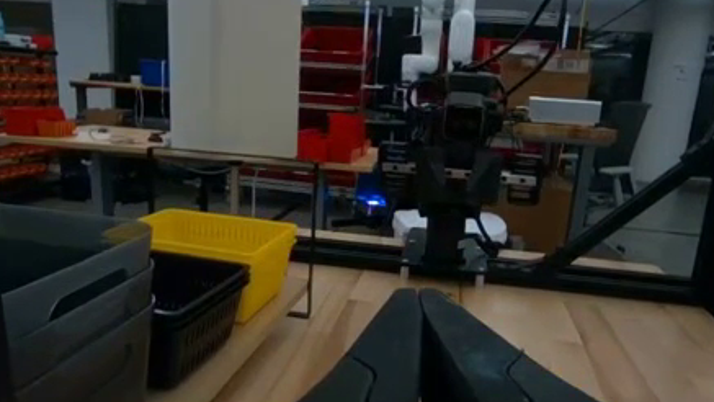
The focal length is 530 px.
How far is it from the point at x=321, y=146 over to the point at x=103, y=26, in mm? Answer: 3416mm
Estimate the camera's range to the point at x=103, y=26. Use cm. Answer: 477.5cm
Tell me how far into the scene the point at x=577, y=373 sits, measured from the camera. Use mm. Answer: 516mm
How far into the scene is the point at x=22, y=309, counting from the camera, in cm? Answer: 23.0cm
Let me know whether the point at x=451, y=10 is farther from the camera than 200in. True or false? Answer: False
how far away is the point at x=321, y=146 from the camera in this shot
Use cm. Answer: 237.2cm
